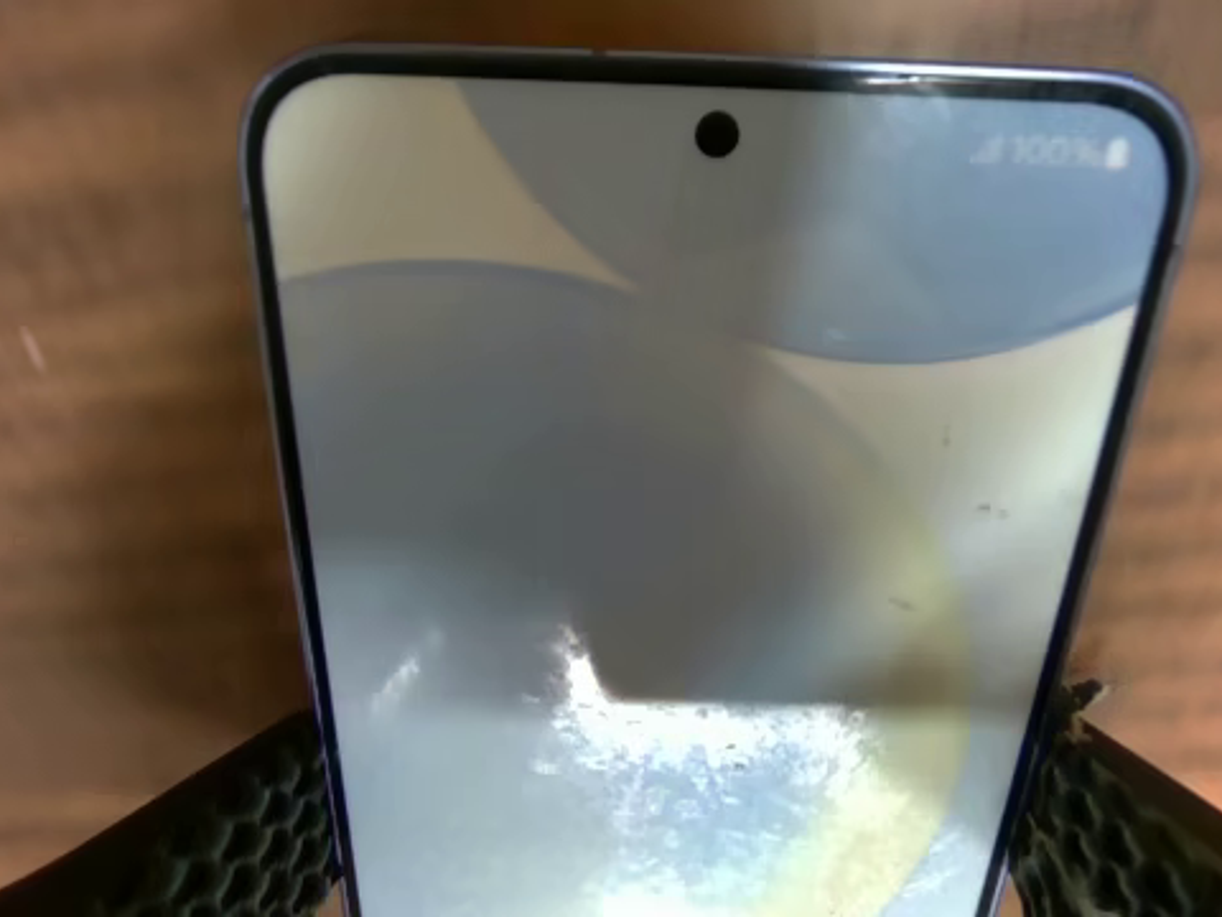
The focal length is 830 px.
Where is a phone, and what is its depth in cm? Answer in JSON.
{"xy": [709, 309], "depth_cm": 6.6}
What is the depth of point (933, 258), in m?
0.064
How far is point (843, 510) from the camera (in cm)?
7.2
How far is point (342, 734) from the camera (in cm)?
8.4
